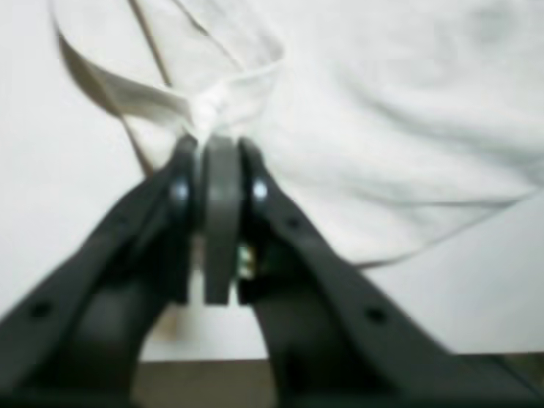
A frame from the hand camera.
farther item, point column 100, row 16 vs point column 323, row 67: point column 323, row 67
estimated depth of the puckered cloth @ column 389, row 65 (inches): 6
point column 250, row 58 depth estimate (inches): 5
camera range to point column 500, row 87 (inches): 7
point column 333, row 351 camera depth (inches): 3
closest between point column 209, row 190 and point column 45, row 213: point column 209, row 190
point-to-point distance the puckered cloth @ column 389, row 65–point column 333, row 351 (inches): 5
